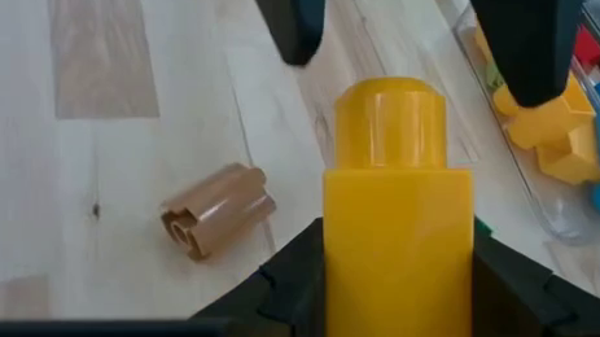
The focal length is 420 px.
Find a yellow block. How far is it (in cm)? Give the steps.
Pixel: (397, 200)
Edge pixels: (324, 218), (472, 218)
Apparent span = 472 - 324 = 148 px
True span ~ 3.1 cm
Distance from the camera = focal length * true span / apparent span = 420 * 3.1 / 148 = 8.8 cm
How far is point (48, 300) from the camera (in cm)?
16.5
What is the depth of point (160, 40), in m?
0.248
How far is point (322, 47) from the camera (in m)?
0.308
